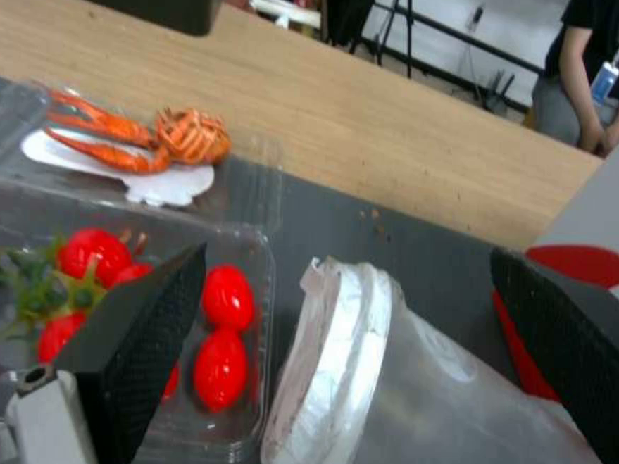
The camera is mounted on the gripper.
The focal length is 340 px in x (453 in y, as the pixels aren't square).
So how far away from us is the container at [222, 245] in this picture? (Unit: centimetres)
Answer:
24.4
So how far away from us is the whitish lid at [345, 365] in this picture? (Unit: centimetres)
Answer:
13.3
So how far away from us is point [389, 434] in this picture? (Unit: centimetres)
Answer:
13.7
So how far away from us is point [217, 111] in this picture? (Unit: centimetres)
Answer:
36.0
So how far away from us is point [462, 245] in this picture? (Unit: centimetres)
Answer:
32.3
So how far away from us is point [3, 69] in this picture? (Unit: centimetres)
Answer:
32.5
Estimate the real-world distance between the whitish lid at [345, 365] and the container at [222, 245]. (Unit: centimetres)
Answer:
13.9
